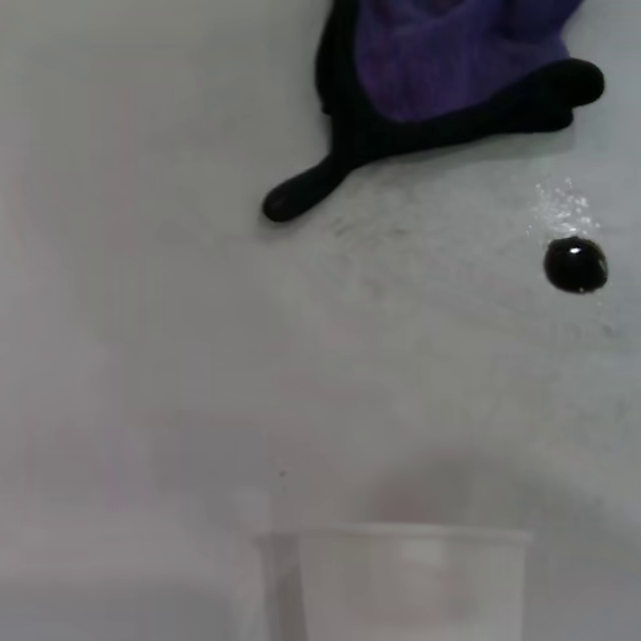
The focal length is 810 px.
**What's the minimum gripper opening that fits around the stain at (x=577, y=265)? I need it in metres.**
0.024

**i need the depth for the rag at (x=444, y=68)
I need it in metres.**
0.357

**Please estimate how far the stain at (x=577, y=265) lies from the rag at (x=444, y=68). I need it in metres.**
0.103

